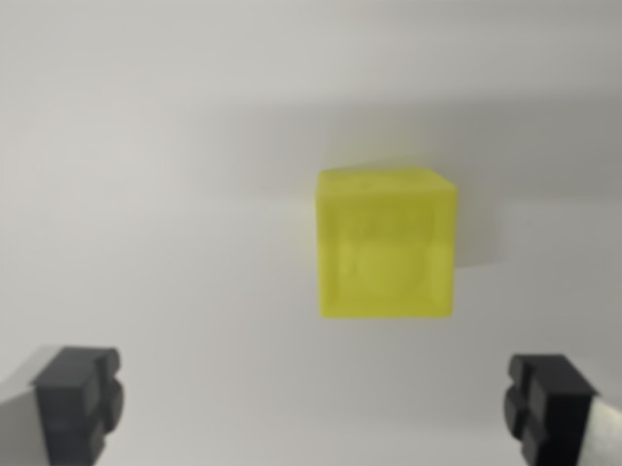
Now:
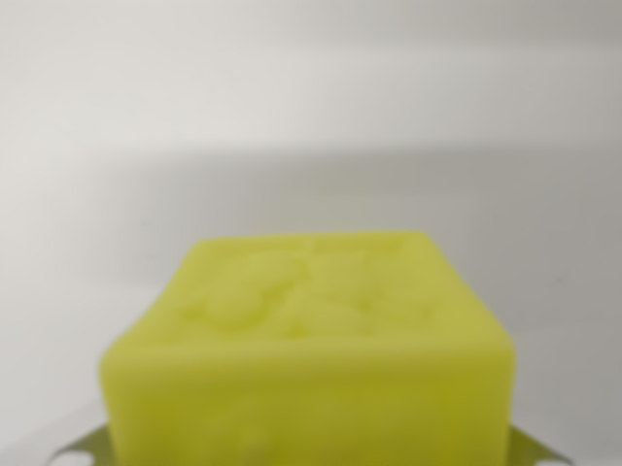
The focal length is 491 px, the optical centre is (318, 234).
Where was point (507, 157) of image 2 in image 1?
[493, 139]
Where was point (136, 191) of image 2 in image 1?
[259, 163]
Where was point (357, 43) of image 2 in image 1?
[399, 69]
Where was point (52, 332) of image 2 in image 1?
[200, 256]
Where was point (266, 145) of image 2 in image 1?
[341, 133]
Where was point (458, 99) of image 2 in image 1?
[461, 103]
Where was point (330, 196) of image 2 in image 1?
[381, 165]
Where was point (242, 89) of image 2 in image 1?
[328, 98]
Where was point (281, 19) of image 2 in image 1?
[353, 56]
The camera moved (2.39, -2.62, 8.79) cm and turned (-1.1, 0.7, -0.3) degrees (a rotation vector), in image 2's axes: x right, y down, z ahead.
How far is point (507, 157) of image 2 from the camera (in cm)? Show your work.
Same point in image 1: (493, 139)
Lens distortion: small
Without the rotation = (493, 139) rotated by (1.1, -0.7, 0.3) degrees = (487, 131)
Disparity in y = 131 − 157 = -26 px
Pixels from centre = 131 − 234 = -103 px
Depth = (focal length × move down − pixels from centre × move ahead) ÷ disparity = (491 × (-2.62) − (-103) × 8.79) ÷ (-26) = (-1286.42 − (-905.37)) ÷ (-26) = -381.05 ÷ (-26) = 14.7 cm
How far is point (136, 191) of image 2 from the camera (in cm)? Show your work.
Same point in image 1: (259, 163)
Lens distortion: small
Without the rotation = (259, 163) rotated by (1.1, -0.7, 0.3) degrees = (253, 153)
Disparity in x = 253 − 136 = 117 px
Pixels from centre = 253 − 318 = -65 px
Depth = (focal length × move right − pixels from centre × move ahead) ÷ disparity = (491 × 2.39 − (-65) × 8.79) ÷ 117 = (1173.49 − (-571.35)) ÷ 117 = 1744.84 ÷ 117 = 14.9 cm
